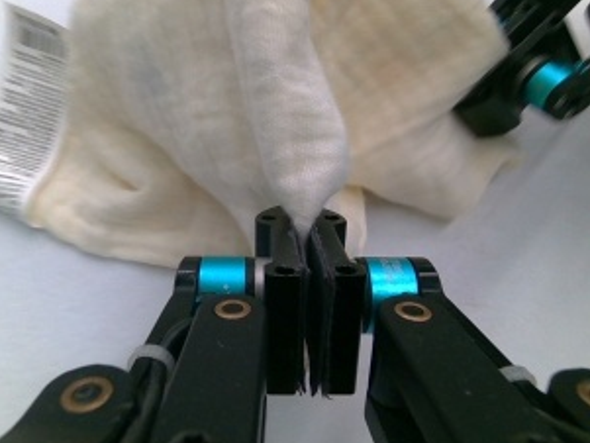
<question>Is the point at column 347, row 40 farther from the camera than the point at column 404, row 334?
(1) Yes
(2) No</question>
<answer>1</answer>
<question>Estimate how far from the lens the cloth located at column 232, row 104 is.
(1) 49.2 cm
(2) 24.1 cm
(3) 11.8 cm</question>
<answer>3</answer>
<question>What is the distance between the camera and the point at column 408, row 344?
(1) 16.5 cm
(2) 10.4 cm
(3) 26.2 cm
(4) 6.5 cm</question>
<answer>4</answer>
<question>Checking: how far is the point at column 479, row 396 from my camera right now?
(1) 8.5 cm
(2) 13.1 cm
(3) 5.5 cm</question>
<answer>3</answer>
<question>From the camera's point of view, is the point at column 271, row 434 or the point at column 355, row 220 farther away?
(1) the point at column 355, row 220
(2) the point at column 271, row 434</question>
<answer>1</answer>
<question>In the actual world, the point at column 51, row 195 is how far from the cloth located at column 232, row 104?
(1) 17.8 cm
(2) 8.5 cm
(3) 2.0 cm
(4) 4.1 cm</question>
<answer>2</answer>
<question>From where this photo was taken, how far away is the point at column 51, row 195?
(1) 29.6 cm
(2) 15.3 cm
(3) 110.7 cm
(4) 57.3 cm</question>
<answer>2</answer>
